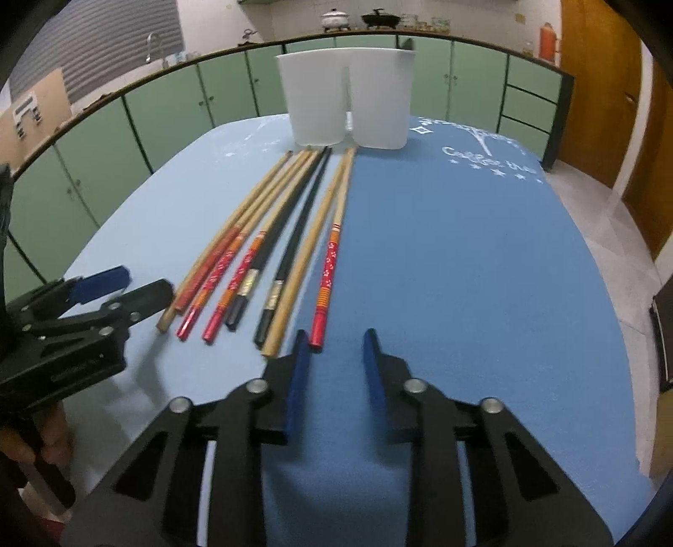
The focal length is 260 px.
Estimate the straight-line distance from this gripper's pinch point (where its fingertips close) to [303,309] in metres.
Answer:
0.029

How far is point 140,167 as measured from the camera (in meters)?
1.004

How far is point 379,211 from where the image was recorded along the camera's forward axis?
0.193 m

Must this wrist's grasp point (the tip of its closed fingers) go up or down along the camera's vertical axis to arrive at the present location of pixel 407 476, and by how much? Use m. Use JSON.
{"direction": "down", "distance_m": 0.049}

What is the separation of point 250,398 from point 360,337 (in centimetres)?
7.0

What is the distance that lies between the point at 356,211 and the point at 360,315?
92 millimetres

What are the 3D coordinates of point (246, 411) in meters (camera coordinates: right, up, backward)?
(-0.026, -0.039, -0.064)

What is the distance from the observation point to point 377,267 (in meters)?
0.157

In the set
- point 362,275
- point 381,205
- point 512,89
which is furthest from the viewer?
point 512,89

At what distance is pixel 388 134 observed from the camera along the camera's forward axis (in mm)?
256

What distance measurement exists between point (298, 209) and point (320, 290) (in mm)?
86

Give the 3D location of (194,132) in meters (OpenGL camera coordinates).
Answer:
(-0.855, 0.853, -1.194)

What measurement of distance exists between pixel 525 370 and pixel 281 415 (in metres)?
0.124

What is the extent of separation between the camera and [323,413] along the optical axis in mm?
104

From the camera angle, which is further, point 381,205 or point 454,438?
point 381,205

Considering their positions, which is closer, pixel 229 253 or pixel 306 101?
pixel 229 253

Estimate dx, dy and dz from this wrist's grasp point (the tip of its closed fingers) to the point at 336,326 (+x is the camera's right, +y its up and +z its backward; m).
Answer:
(-0.002, 0.010, -0.004)

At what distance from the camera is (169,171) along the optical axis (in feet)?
1.005

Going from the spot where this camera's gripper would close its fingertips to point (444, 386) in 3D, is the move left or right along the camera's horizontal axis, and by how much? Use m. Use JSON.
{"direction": "right", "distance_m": 0.050}

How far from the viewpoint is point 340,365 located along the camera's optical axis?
11.9cm

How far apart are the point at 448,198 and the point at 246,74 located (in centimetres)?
188.0

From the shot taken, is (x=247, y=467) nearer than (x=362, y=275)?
Yes

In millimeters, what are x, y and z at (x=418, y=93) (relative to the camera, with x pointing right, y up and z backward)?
(550, 1239, -1380)

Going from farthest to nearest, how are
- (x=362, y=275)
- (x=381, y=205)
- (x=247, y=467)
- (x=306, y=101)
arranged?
1. (x=306, y=101)
2. (x=381, y=205)
3. (x=362, y=275)
4. (x=247, y=467)

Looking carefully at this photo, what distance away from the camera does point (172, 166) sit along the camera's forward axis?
318 millimetres

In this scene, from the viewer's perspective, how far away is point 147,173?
1.056 m

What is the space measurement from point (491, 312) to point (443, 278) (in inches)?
1.42
